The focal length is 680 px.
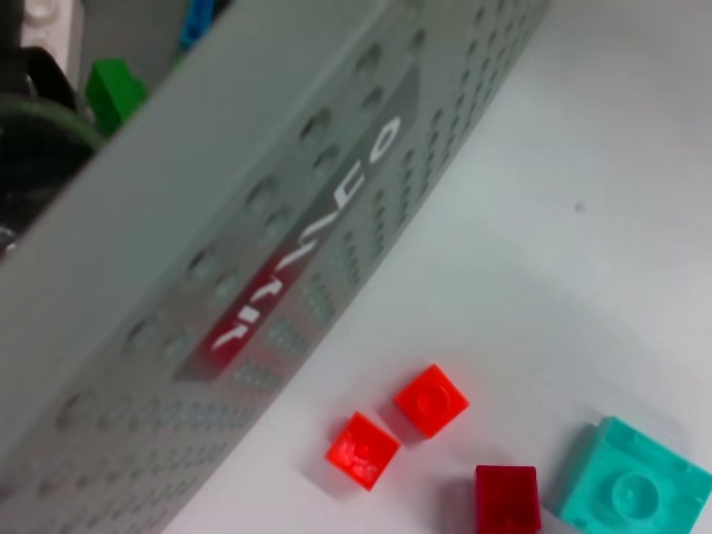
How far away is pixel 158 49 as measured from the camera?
223mm

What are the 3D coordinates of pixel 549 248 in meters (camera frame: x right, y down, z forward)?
(0.061, -0.007, 0.207)

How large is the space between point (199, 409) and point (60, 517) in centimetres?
3.0

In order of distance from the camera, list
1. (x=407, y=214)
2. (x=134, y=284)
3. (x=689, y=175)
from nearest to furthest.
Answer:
1. (x=134, y=284)
2. (x=407, y=214)
3. (x=689, y=175)

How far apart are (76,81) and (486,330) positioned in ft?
0.496

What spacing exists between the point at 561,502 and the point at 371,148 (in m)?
0.129

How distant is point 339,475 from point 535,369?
65mm

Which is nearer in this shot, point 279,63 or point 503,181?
point 279,63

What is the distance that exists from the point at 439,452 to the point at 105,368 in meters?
0.140

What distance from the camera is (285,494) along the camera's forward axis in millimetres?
195

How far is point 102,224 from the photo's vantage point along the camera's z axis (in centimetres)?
5.0

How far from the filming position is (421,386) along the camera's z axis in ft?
0.631

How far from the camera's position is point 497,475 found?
0.183 m

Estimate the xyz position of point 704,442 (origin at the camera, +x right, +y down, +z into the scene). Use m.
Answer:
(0.101, 0.048, 0.194)

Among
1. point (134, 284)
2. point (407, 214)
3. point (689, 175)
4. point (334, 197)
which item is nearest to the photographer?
point (134, 284)

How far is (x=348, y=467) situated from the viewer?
0.186 meters

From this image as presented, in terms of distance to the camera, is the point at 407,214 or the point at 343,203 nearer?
the point at 343,203

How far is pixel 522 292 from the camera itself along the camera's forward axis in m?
0.204

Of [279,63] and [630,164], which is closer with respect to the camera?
[279,63]

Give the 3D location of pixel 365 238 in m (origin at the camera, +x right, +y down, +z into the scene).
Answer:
(0.004, -0.007, 0.145)

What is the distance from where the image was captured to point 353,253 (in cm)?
14.4

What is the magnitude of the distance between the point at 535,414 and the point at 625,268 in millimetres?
52

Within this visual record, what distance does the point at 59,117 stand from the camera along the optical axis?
0.167 meters
